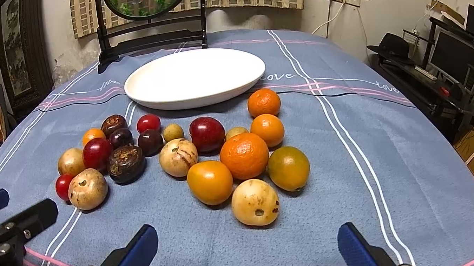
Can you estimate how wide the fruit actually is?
0.037 m

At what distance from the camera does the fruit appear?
0.155 m

